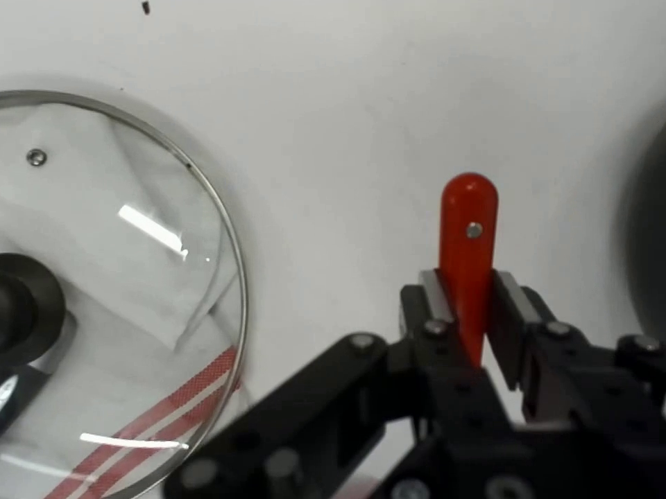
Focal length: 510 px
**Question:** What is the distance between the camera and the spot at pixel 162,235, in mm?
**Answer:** 296 mm

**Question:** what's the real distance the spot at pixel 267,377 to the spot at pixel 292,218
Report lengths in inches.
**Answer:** 3.9 in

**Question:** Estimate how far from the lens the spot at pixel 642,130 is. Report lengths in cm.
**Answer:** 28.7 cm

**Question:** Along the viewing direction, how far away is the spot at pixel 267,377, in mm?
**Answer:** 314 mm

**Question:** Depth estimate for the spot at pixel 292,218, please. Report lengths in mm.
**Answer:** 307 mm

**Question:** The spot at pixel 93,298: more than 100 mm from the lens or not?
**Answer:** yes

